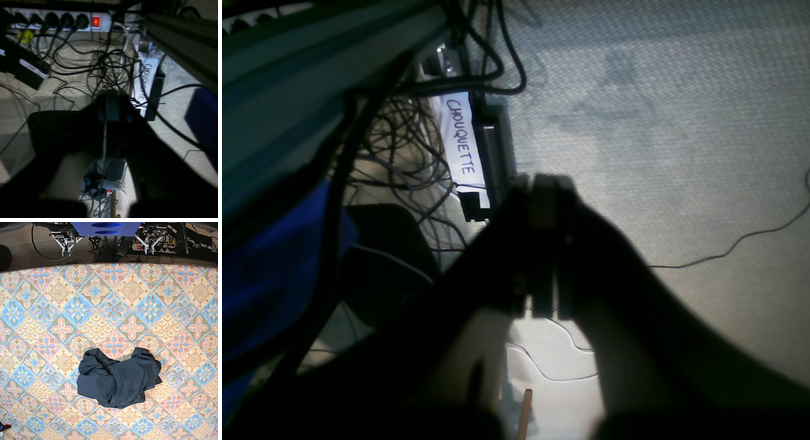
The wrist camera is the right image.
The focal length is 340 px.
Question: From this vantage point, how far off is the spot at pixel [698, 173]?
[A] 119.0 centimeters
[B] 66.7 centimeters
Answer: B

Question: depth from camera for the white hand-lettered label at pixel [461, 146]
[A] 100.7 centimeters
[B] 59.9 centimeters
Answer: B

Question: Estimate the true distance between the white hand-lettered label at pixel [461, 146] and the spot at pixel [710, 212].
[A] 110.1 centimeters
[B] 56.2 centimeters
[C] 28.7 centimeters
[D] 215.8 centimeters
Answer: B

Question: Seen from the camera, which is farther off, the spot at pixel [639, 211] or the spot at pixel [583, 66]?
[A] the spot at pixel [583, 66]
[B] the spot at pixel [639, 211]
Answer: B

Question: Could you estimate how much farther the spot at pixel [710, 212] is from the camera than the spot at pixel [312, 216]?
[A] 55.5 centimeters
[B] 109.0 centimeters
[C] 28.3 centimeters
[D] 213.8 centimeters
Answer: A

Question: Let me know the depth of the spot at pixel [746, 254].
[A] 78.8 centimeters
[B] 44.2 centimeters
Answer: A

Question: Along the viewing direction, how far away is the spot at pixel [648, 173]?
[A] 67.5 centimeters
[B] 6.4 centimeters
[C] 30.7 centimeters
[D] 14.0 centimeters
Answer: A

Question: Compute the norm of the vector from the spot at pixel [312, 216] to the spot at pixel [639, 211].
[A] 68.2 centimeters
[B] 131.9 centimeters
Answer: A

